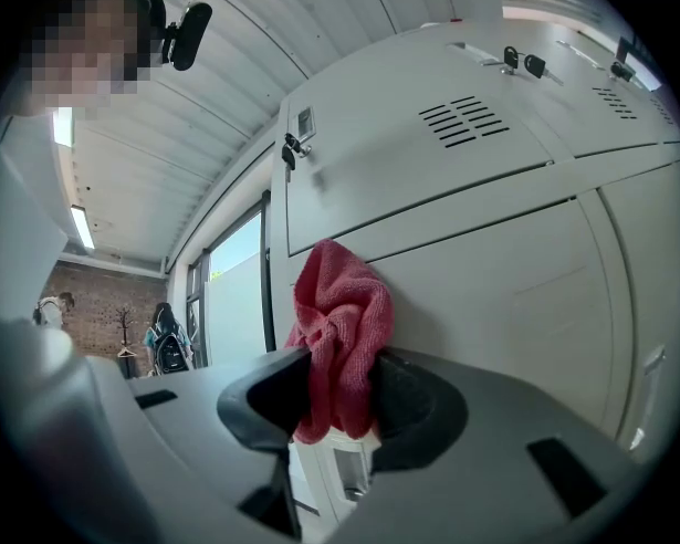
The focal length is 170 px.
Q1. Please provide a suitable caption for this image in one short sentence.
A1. A gripper holds a pinkish-red cloth in front of a bank of pale lockers.

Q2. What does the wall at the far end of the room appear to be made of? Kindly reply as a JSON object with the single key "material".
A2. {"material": "brick"}

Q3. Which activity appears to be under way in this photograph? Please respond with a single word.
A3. Cleaning

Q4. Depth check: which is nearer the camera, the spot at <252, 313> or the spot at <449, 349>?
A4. the spot at <449, 349>

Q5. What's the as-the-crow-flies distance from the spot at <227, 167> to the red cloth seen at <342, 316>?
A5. approx. 198.2 cm

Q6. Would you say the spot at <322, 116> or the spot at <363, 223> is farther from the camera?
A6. the spot at <322, 116>

